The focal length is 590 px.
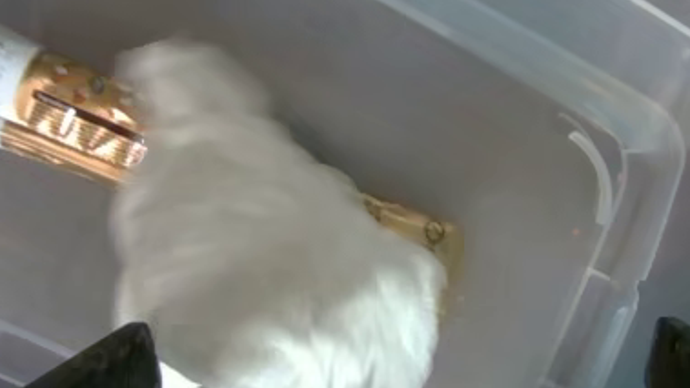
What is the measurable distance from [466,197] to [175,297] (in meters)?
0.114

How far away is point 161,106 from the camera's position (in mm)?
187

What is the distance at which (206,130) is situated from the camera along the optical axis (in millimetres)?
182

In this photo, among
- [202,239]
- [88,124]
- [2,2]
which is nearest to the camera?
[202,239]

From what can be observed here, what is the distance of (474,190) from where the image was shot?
0.227 m

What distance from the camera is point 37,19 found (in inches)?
8.57

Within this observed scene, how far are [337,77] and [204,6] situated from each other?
55 millimetres

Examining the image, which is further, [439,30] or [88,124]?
[439,30]

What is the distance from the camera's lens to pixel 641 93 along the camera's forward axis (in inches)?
8.36

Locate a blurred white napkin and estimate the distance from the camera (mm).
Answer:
(279, 270), 166 mm

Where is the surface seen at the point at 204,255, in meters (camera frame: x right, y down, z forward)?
(-0.037, 0.016, 0.167)

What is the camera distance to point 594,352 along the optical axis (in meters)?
0.229

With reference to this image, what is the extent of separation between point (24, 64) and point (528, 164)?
0.584 ft

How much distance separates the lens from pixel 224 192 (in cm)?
17.4

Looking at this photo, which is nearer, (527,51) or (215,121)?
(215,121)

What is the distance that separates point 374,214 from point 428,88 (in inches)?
2.19

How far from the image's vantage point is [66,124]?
192 millimetres

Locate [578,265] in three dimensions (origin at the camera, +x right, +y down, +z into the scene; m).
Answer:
(0.093, 0.028, 0.229)

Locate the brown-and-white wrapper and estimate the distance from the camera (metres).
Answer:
(33, 106), 0.191 metres
